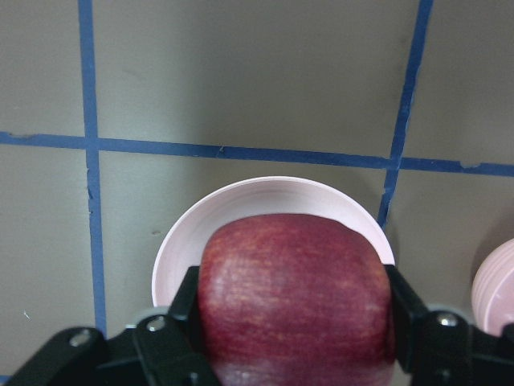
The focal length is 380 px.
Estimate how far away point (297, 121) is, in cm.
29.0
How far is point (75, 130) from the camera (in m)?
0.29
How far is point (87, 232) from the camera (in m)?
0.31
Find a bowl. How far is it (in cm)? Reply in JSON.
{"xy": [275, 193], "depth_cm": 29.2}
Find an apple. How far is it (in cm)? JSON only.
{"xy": [295, 291], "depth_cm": 12.1}
